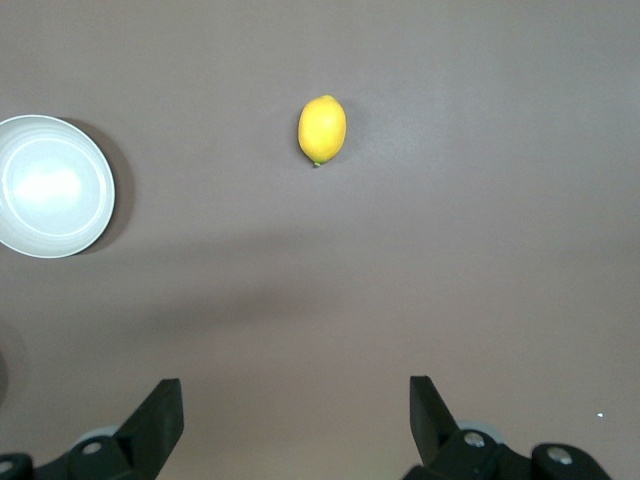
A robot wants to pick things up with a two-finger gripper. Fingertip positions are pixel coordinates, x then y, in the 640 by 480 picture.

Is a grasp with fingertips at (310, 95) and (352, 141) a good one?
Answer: Yes

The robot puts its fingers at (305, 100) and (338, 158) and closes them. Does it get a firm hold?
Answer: Yes

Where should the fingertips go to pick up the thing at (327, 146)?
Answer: [[291, 124], [352, 135]]

